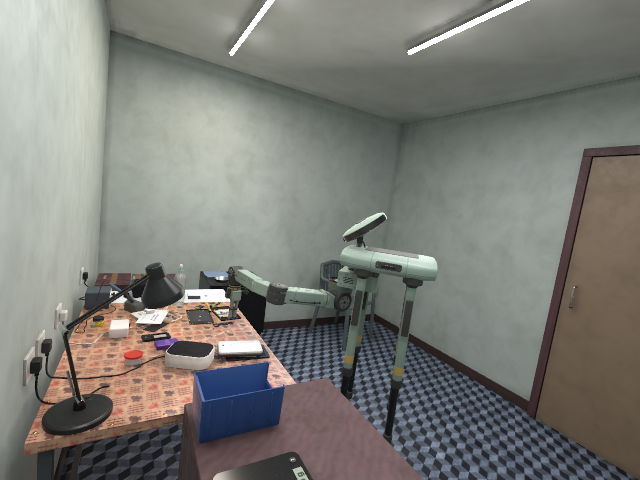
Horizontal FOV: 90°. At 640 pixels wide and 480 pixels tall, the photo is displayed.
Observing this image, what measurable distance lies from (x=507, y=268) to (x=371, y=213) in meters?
1.684

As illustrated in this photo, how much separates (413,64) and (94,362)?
2.681 metres

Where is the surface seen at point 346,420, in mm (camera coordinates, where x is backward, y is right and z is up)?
(-1027, 84, -575)

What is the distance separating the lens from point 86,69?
5.333 feet

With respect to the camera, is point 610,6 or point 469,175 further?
point 469,175

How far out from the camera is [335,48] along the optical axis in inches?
92.79

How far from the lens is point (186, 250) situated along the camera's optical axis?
3074mm

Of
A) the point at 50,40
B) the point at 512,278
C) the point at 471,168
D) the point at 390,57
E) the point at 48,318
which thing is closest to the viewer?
the point at 50,40

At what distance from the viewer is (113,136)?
104.49 inches

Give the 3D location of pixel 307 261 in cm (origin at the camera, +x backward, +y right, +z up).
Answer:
(-373.7, -14.5, -24.9)

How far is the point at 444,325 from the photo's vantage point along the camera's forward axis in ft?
11.170

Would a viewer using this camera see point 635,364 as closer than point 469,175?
Yes

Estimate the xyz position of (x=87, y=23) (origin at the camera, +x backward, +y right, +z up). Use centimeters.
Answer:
(-157.2, -113.3, 105.5)

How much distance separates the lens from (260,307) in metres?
2.718

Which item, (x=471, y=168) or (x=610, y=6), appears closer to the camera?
(x=610, y=6)

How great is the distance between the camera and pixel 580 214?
2394mm

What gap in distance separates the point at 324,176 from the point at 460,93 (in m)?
1.551

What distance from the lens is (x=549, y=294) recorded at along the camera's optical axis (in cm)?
256.7

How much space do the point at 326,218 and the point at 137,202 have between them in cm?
192.2

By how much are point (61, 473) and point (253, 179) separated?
2513 mm

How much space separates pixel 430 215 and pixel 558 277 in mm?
1425

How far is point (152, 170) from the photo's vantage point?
2.829m

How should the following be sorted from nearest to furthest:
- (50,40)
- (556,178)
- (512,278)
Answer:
1. (50,40)
2. (556,178)
3. (512,278)
